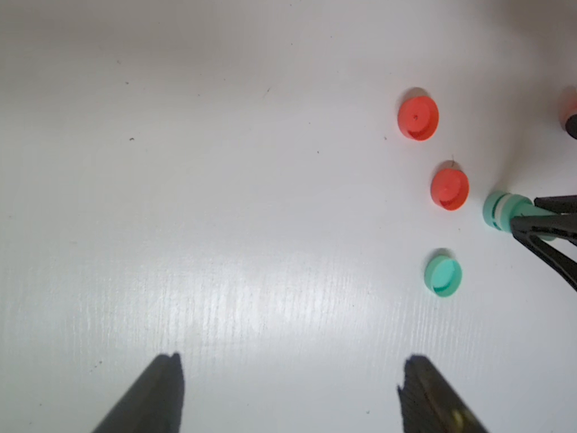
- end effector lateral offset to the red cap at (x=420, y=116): right: 8.2 centimetres
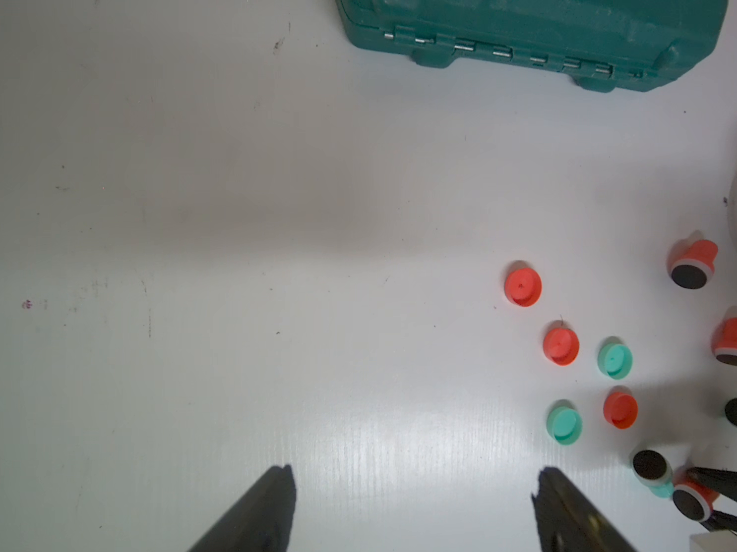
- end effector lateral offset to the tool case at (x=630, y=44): right: 13.1 centimetres
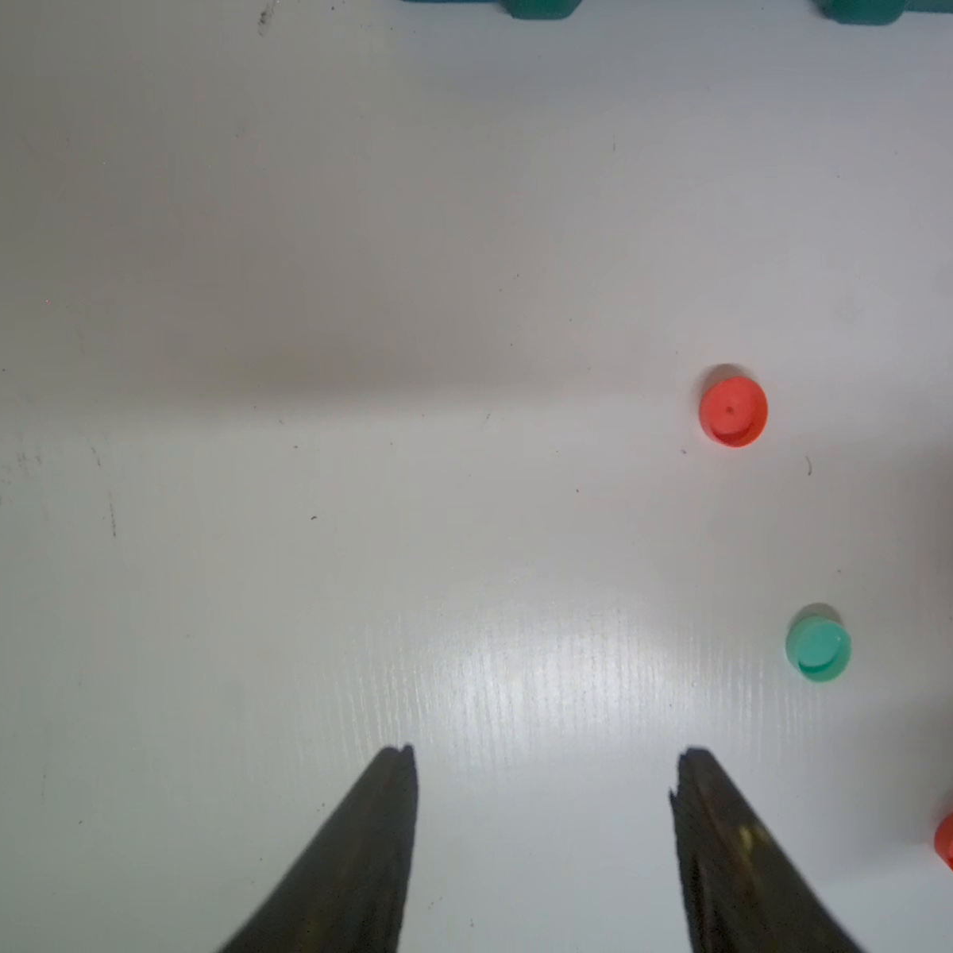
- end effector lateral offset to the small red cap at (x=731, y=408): right: 7.6 centimetres
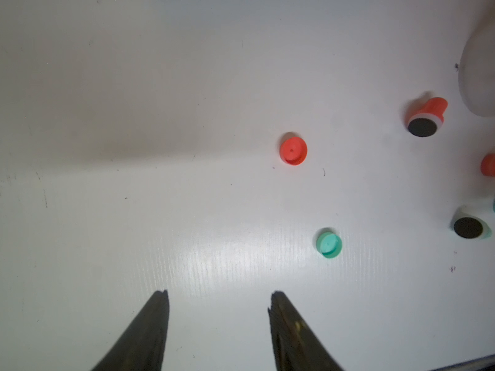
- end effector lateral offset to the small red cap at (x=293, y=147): right: 7.5 centimetres
